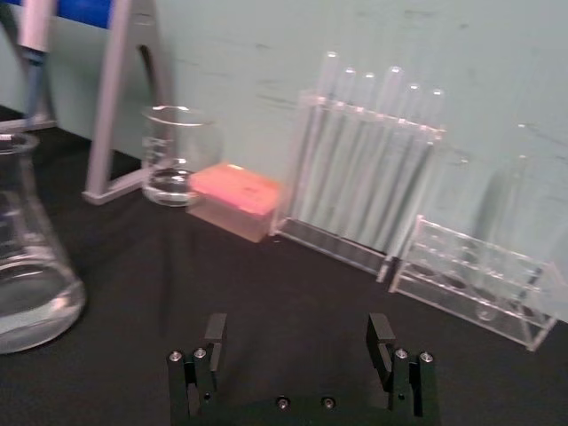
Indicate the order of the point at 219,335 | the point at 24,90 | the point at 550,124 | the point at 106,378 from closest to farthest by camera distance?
the point at 219,335
the point at 106,378
the point at 550,124
the point at 24,90

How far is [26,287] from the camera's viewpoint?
0.275 metres

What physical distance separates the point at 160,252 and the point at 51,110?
447 mm

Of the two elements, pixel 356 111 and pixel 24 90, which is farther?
pixel 24 90

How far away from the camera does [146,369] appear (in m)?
0.262

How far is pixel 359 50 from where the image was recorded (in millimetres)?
400

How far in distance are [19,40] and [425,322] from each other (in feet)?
2.316

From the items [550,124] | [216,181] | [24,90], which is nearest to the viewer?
[550,124]

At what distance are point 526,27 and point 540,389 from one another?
0.342 m

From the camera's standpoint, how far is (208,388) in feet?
0.406

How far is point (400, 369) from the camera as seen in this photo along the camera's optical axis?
0.131 metres

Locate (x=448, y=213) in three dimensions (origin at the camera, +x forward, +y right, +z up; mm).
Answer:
(428, 205, 0)

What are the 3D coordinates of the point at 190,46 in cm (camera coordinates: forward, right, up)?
(48.7, -12.8, 23.4)

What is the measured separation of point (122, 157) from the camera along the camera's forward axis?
1.925 ft

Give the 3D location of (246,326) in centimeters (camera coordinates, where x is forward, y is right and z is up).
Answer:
(31.8, -3.2, -10.3)

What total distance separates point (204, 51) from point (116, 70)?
0.130m

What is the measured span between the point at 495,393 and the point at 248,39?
1.546 feet

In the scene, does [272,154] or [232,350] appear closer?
[232,350]

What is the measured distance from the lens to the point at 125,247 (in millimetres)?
382

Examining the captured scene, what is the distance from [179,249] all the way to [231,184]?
112 mm

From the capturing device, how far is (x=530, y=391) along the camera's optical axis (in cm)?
31.4

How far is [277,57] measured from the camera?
443 mm

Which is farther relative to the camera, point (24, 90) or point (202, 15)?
point (24, 90)
